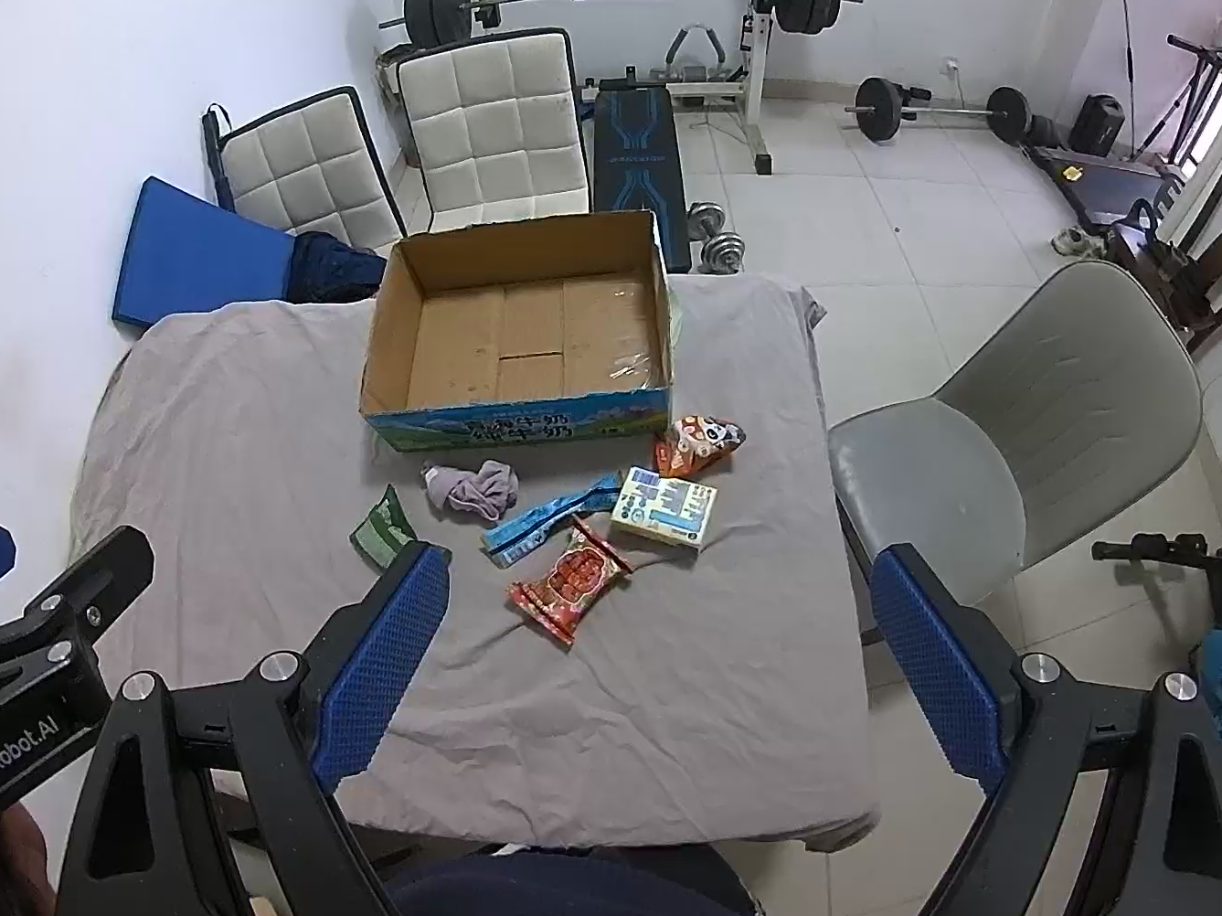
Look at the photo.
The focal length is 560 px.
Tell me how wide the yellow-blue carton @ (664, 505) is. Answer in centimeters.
7
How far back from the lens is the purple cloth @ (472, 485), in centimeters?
56
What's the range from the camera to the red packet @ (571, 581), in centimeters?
53
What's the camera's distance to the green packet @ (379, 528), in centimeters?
55
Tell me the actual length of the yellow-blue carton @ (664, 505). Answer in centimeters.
10
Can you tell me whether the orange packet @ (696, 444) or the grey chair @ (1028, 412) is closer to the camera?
orange packet
